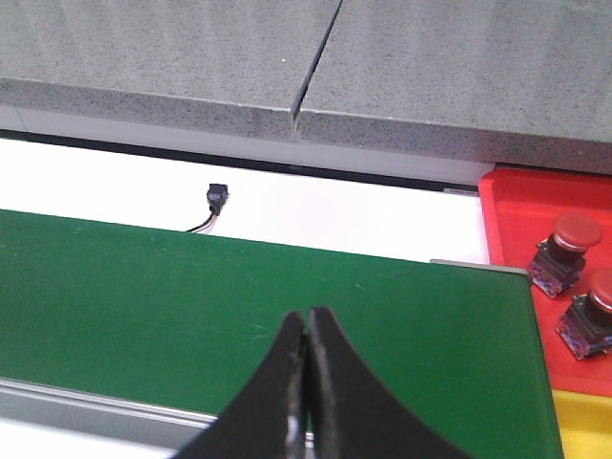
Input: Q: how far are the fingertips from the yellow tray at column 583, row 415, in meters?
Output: The yellow tray at column 583, row 415 is located 0.325 meters from the end effector's fingertips.
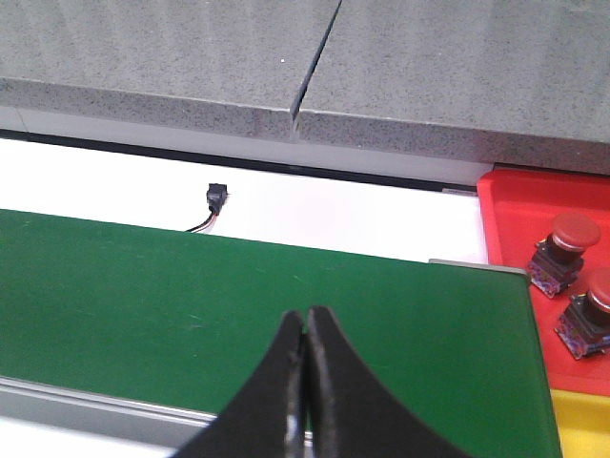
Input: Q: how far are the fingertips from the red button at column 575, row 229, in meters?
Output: The red button at column 575, row 229 is located 0.359 meters from the end effector's fingertips.
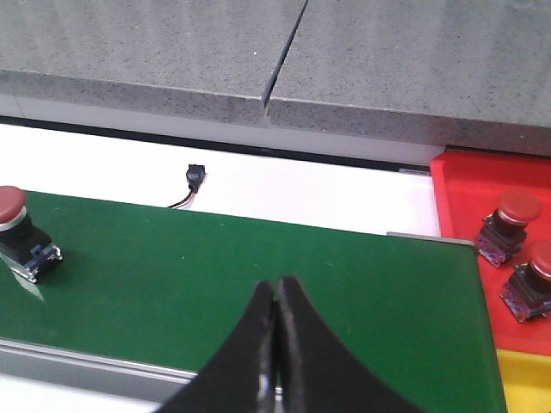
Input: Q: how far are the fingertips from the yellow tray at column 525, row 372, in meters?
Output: The yellow tray at column 525, row 372 is located 0.323 meters from the end effector's fingertips.
